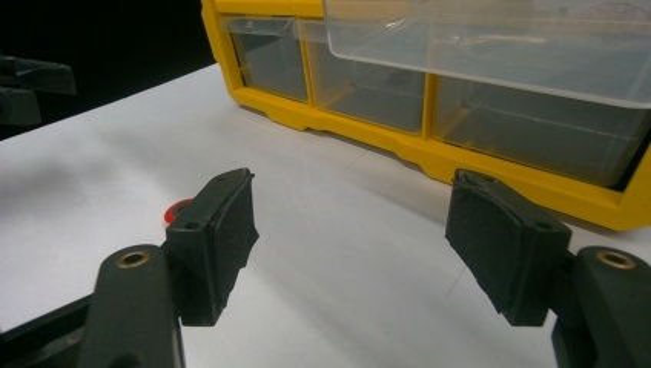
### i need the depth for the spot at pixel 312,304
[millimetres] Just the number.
180

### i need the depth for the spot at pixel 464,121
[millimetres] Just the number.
223

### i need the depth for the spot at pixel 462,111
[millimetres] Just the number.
220

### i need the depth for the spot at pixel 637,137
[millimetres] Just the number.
163

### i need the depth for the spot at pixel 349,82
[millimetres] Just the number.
275

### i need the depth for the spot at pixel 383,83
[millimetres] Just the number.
252

